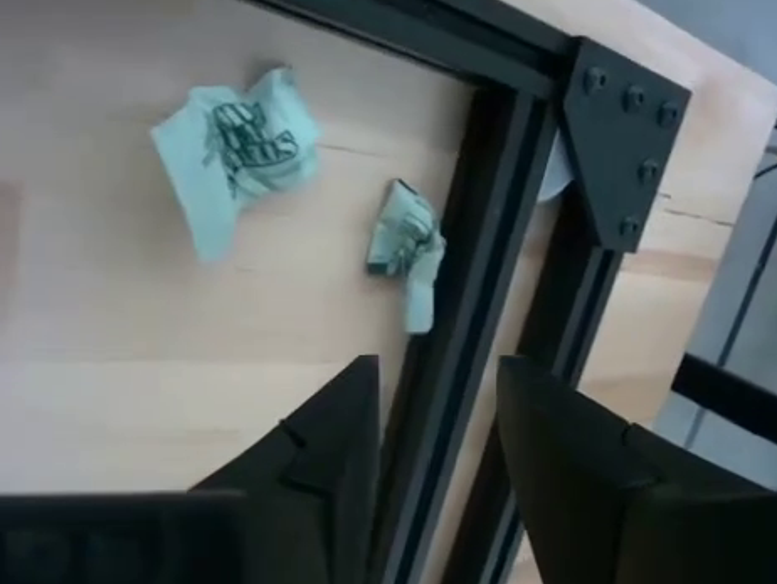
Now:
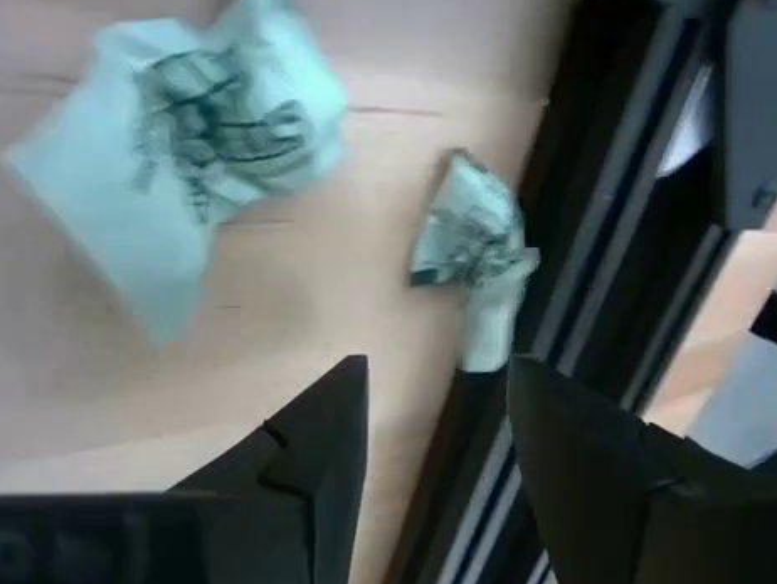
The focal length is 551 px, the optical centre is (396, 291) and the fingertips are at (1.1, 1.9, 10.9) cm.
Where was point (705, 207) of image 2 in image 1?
[586, 234]
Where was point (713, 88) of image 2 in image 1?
[565, 146]
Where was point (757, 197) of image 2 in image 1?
[622, 227]
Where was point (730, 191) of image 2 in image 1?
[597, 219]
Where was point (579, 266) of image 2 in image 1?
[484, 260]
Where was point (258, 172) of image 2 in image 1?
[267, 173]
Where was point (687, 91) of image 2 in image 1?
[548, 148]
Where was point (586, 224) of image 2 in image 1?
[485, 229]
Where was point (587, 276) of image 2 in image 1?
[493, 271]
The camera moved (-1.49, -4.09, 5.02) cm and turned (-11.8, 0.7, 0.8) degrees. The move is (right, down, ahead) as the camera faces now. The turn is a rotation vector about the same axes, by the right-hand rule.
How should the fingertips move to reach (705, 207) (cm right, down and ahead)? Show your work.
Same point in image 1: (586, 234)
Lens distortion: small
With the camera's turn undone = (586, 234) rotated by (11.8, -0.7, -0.8) degrees = (585, 113)
Disparity in x = 585 − 705 = -120 px
Pixels from centre = 585 − 396 = 189 px
Depth = (focal length × move right − pixels from centre × move ahead) ÷ disparity = (551 × (-1.49) − 189 × 5.02) ÷ (-120) = (-820.99 − 948.78) ÷ (-120) = -1769.77 ÷ (-120) = 14.7 cm
Right of the camera = (x − centre x) × depth ÷ focal length = (705 − 396) × 14.7 ÷ 551 = 8.2 cm
Down from the camera = (y − centre y) × depth ÷ focal length = (207 − 291) × 14.7 ÷ 551 = -2.2 cm
Offset = (right, down, depth) − fingertips = (8.2, -2.2, 14.7) − (1.1, 1.9, 10.9) = (7.1, -4.1, 3.8) cm
Between the fingers? no
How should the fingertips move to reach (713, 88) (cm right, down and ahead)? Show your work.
Same point in image 1: (565, 146)
Lens distortion: small
With the camera's turn undone = (565, 146) rotated by (11.8, -0.7, -0.8) degrees = (568, 14)
Disparity in x = 568 − 713 = -145 px
Pixels from centre = 568 − 396 = 172 px
Depth = (focal length × move right − pixels from centre × move ahead) ÷ disparity = (551 × (-1.49) − 172 × 5.02) ÷ (-145) = (-820.99 − 863.44) ÷ (-145) = -1684.43 ÷ (-145) = 11.6 cm
Right of the camera = (x − centre x) × depth ÷ focal length = (713 − 396) × 11.6 ÷ 551 = 6.7 cm
Down from the camera = (y − centre y) × depth ÷ focal length = (88 − 291) × 11.6 ÷ 551 = -4.3 cm
Offset = (right, down, depth) − fingertips = (6.7, -4.3, 11.6) − (1.1, 1.9, 10.9) = (5.6, -6.2, 0.7) cm
Between the fingers? no
